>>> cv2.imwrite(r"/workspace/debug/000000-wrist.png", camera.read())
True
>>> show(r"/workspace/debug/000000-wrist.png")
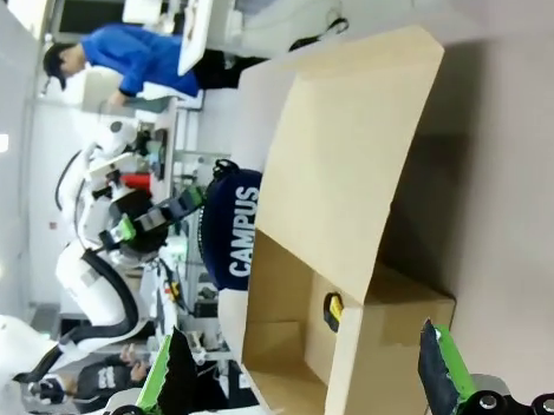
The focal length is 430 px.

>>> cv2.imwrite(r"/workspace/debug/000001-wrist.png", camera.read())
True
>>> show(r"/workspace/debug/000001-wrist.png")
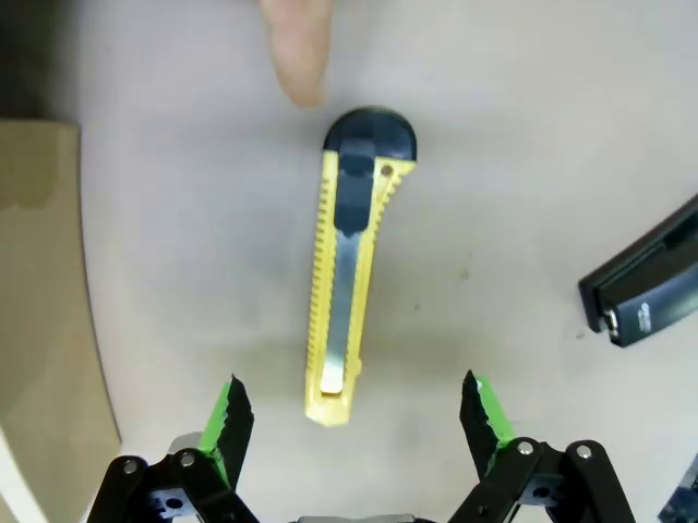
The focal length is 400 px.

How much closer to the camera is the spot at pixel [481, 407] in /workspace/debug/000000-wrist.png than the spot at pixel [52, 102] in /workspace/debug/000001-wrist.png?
2.0 inches.

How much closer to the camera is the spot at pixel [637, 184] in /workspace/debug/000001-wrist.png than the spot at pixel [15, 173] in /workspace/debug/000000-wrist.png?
176.5 inches.

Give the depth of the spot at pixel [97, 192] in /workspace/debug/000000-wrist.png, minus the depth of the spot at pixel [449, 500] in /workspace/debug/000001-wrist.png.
14.9 inches.

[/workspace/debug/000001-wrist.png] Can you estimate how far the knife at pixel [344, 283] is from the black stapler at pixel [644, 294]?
5.5 inches.

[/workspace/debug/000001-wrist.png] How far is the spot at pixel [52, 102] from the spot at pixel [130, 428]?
7.1 inches.

